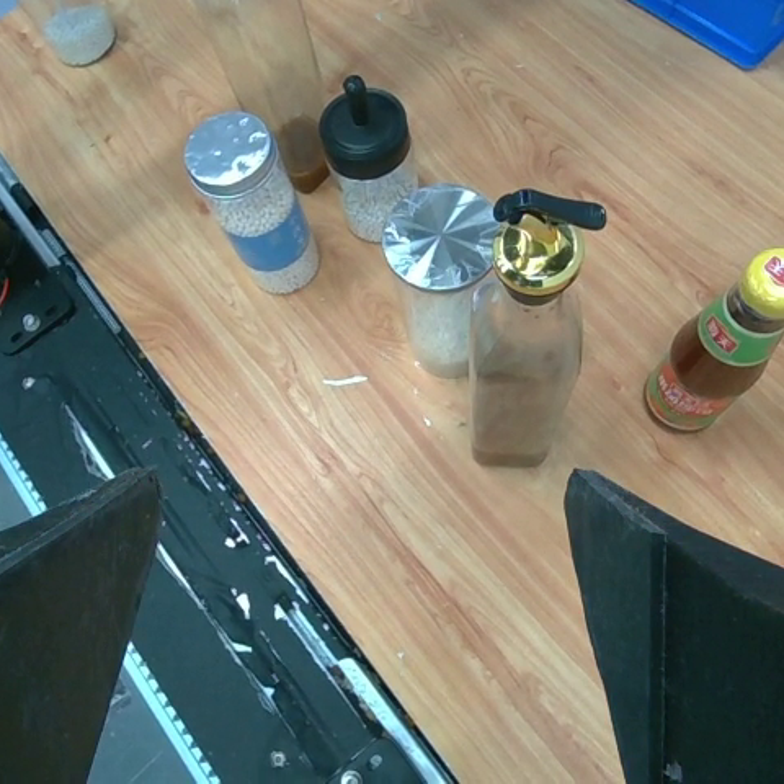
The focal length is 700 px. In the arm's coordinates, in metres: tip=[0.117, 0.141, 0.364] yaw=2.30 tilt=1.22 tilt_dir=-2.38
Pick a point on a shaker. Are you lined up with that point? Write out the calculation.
Shaker: pixel (363, 126)
Spot straight below the gripper: (434, 593)
Offset right in the picture: about -0.036 m
Offset up in the picture: about 0.299 m
Picture right, in the arm's axes = (cos(yaw), sin(yaw)) = (cos(2.30), sin(2.30)) = (-0.666, 0.746)
Picture up, in the arm's axes = (-sin(yaw), cos(yaw)) = (-0.746, -0.666)
Move = offset right * picture right + offset up * picture up = -0.036 * (-0.666, 0.746) + 0.299 * (-0.746, -0.666) = (-0.199, -0.226) m
Target = tip + move = (0.117, 0.141) + (-0.199, -0.226) = (-0.082, -0.085) m
Distance to move = sqrt((-0.199)^2 + (-0.226)^2) = 0.301 m
Lined up (within 0.02 m)? 0.301 >= 0.02, so no
